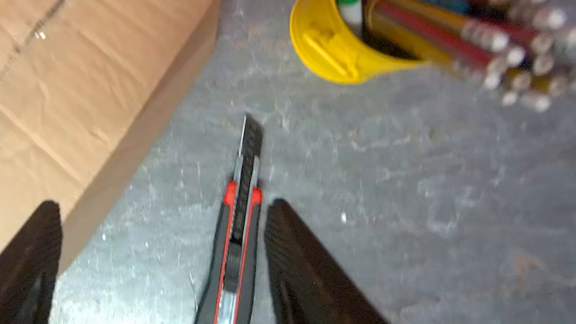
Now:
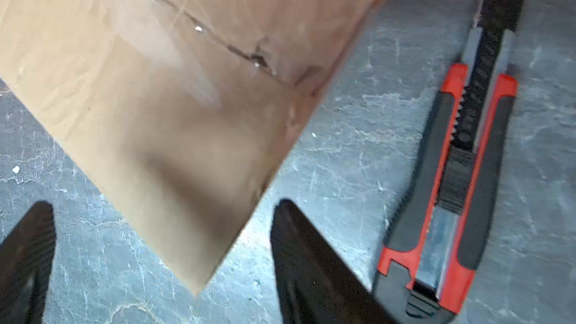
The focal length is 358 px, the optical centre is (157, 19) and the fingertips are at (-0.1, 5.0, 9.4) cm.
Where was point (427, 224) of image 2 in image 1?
[219, 305]
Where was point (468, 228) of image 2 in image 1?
[241, 301]
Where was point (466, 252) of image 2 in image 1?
[241, 320]
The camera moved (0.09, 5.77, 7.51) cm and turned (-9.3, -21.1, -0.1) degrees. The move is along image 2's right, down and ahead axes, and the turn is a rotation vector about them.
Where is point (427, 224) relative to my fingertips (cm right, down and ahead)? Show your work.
Same point in image 1: (219, 305)
Lens distortion: small
Without the rotation = (219, 305) rotated by (9.3, 21.1, 0.1) degrees = (354, 250)
Parallax in x = 354 - 427 = -73 px
Pixels from centre = 354 - 157 = 197 px
Depth = (focal length × move right - pixels from centre × move ahead) / parallax = (358 × 0.09 - 197 × 7.51) / (-73) = (32.22 - 1479.47) / (-73) = -1447.25 / (-73) = 19.8 cm
Right of the camera ≈ 15.0 cm
Down from the camera ≈ 10.6 cm
Offset = (right, down, depth) - fingertips = (15.0, 10.6, 19.8) - (-0.1, 5.0, 9.4) = (15.1, 5.6, 10.4) cm
Between the fingers? no
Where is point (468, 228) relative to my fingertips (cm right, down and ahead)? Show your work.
Same point in image 1: (241, 301)
Lens distortion: small
Without the rotation = (241, 301) rotated by (9.3, 21.1, 0.1) degrees = (380, 253)
Parallax in x = 380 - 468 = -88 px
Pixels from centre = 380 - 157 = 223 px
Depth = (focal length × move right - pixels from centre × move ahead) / parallax = (358 × 0.09 - 223 × 7.51) / (-88) = (32.22 - 1674.73) / (-88) = -1642.51 / (-88) = 18.7 cm
Right of the camera ≈ 16.4 cm
Down from the camera ≈ 10.3 cm
Offset = (right, down, depth) - fingertips = (16.4, 10.3, 18.7) - (-0.1, 5.0, 9.4) = (16.5, 5.3, 9.3) cm
Between the fingers? no
